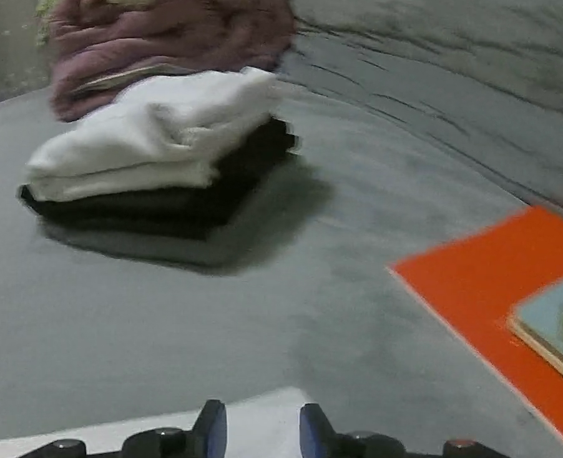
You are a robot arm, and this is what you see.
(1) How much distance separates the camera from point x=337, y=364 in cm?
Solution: The camera sees point x=337, y=364 at a depth of 22.4 cm.
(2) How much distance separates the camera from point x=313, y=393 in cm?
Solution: The camera sees point x=313, y=393 at a depth of 20.8 cm.
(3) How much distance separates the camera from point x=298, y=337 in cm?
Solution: The camera sees point x=298, y=337 at a depth of 24.5 cm.
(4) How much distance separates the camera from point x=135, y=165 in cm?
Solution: The camera sees point x=135, y=165 at a depth of 30.3 cm.
